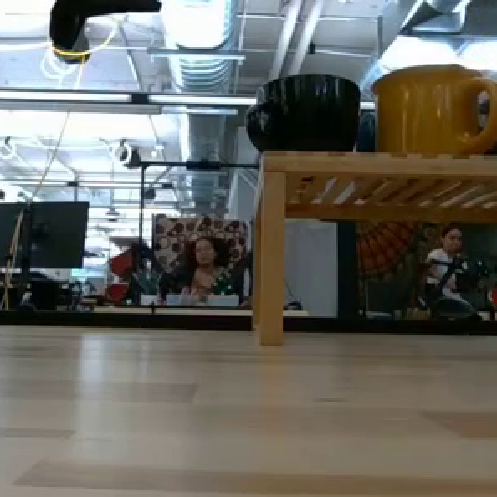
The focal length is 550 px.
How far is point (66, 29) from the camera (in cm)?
55.2
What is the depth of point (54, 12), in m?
0.545
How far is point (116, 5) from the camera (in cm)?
53.4
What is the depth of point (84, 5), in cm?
52.7
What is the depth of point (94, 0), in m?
0.525
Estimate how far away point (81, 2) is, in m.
0.534
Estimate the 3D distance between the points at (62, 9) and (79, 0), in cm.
2.8
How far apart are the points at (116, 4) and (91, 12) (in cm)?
2.6
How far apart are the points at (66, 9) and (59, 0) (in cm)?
2.4
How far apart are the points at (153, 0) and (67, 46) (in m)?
0.102
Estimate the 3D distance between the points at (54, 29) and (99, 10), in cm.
5.5
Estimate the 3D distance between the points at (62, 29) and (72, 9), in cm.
2.3
